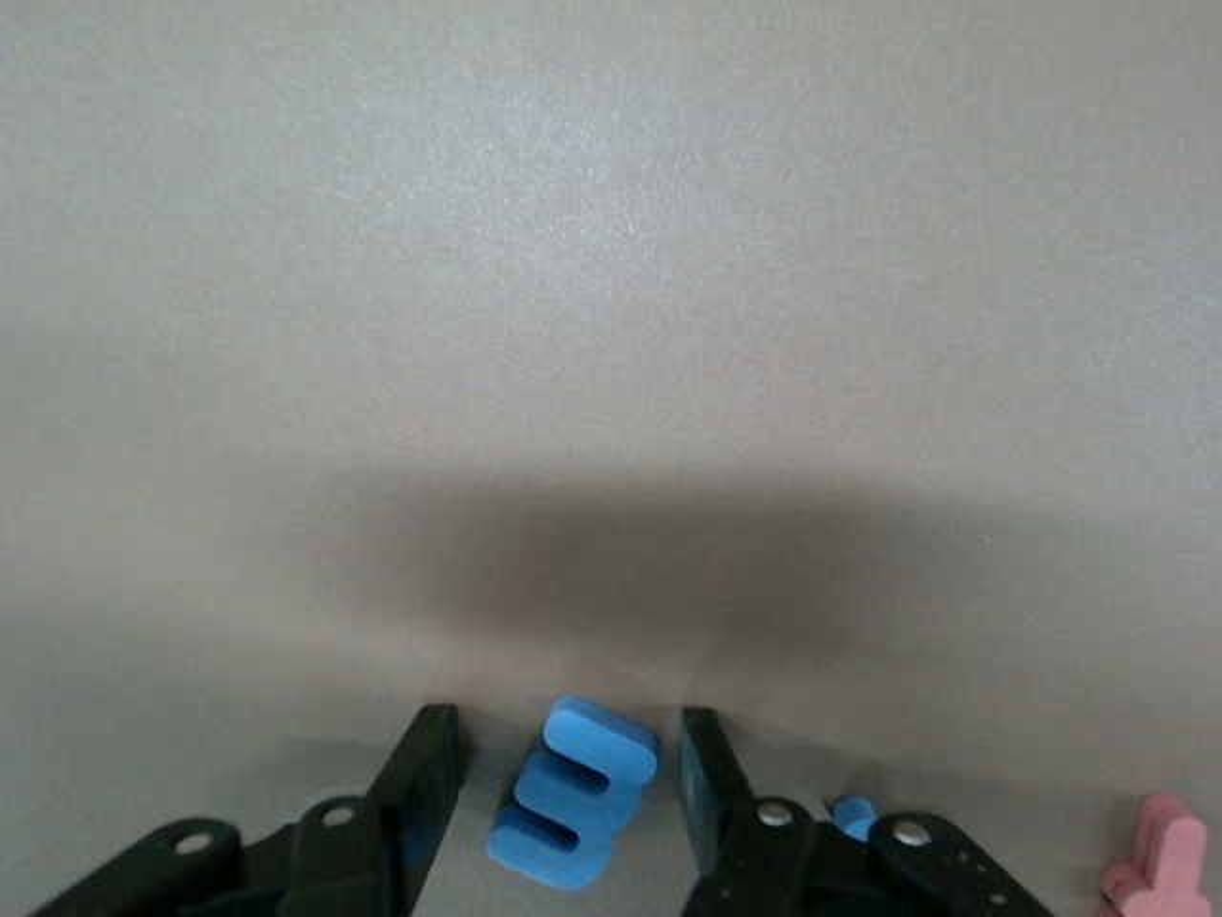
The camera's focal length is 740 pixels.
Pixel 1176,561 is 0.000 m above the table.
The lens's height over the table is 0.144 m.
